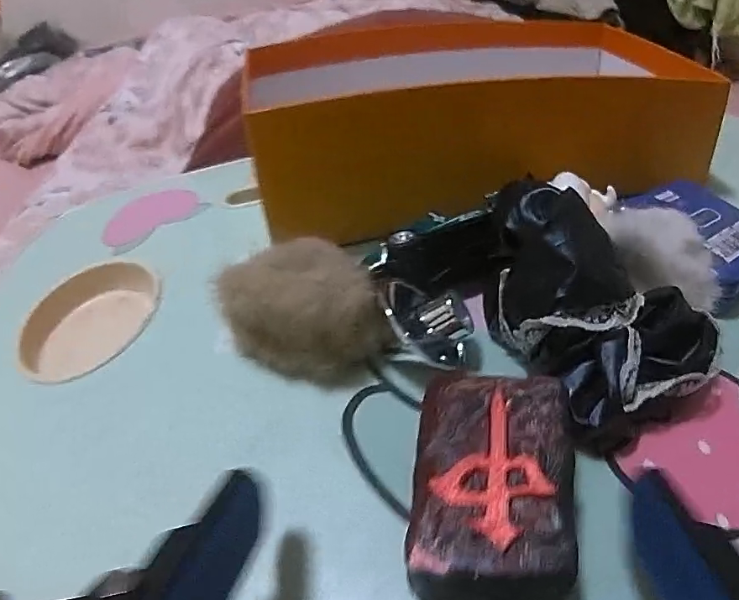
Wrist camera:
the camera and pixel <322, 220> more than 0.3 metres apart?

no

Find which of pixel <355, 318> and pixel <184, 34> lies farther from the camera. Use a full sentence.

In this photo, of pixel <355, 318> and pixel <184, 34>, the more distant one is pixel <184, 34>.

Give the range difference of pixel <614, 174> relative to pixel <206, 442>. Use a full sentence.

Depth-wise, pixel <614, 174> exceeds pixel <206, 442> by 0.07 metres.

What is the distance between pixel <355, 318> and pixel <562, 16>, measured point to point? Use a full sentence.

Measured in 3D, the distance from pixel <355, 318> to pixel <562, 16> is 1.22 metres.

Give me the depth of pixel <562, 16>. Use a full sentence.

The z-distance from the camera to pixel <562, 16> is 1.05 metres.

